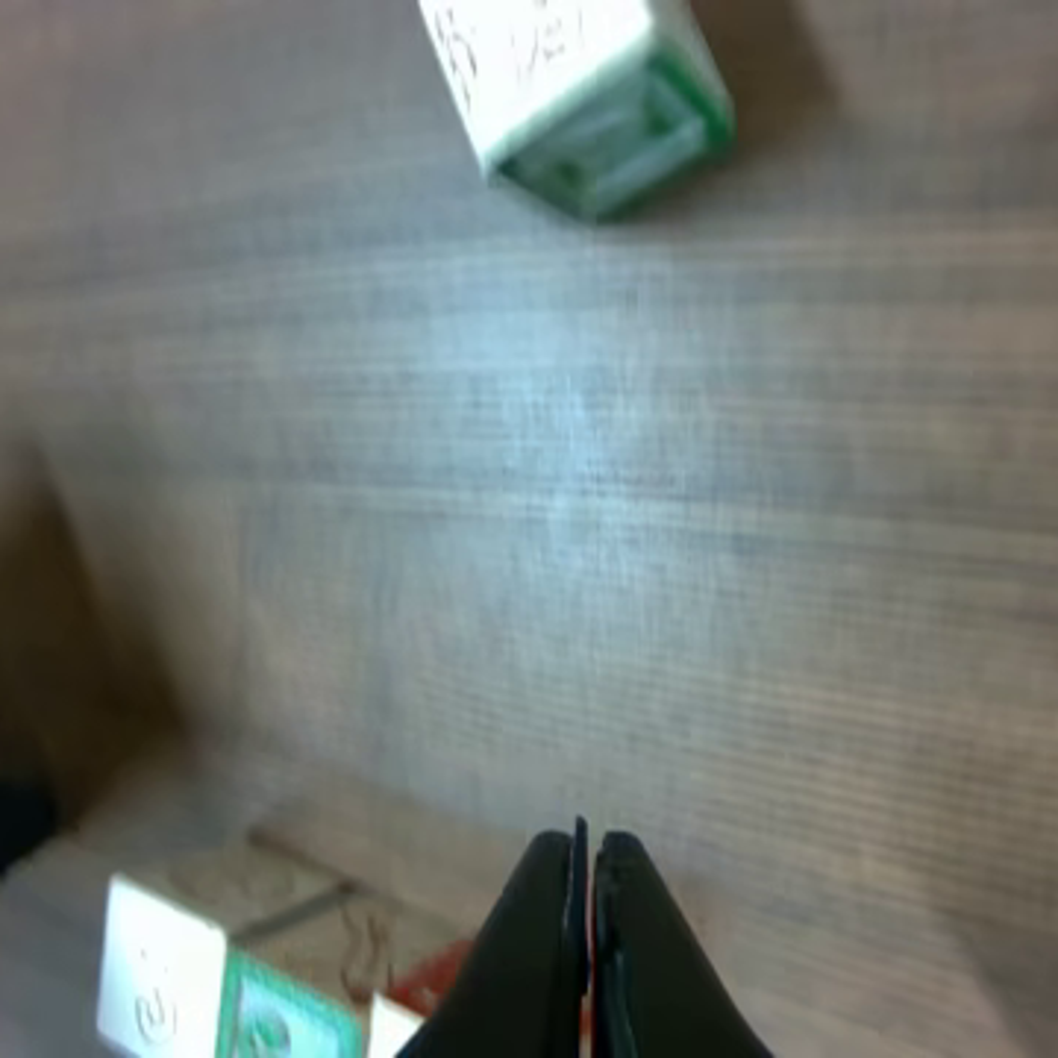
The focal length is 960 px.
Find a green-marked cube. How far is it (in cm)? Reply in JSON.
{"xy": [592, 101], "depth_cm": 12.6}
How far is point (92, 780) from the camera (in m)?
0.22
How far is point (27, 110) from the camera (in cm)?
23.4
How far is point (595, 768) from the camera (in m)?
0.16
